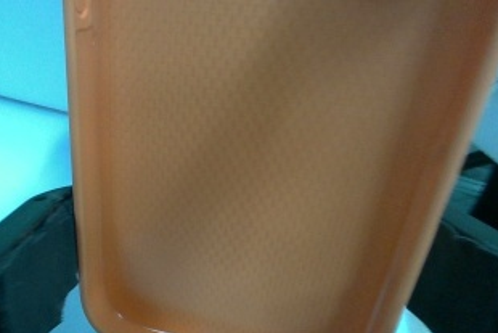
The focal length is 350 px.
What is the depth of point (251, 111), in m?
0.074
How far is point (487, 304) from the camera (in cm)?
6.5
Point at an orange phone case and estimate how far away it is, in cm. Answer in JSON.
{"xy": [273, 116], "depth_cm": 7.3}
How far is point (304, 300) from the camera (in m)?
0.084
